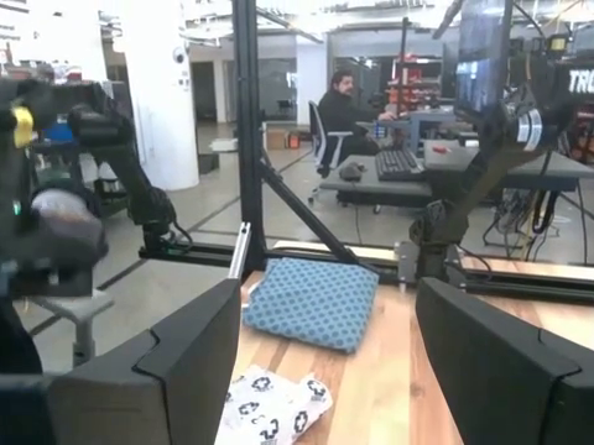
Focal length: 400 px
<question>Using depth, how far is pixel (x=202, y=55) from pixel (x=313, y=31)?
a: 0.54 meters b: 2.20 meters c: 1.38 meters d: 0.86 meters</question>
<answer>c: 1.38 meters</answer>
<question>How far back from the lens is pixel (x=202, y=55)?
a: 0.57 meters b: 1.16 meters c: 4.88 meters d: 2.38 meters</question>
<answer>c: 4.88 meters</answer>
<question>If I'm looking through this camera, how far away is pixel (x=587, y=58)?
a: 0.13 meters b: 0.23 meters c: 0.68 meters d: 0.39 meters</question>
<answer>d: 0.39 meters</answer>
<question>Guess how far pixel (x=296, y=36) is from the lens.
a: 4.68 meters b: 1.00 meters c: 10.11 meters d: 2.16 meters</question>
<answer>a: 4.68 meters</answer>
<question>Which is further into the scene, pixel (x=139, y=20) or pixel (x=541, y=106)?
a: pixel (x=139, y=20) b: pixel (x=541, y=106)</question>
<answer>a: pixel (x=139, y=20)</answer>
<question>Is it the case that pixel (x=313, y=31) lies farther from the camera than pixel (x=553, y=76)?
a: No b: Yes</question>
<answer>b: Yes</answer>
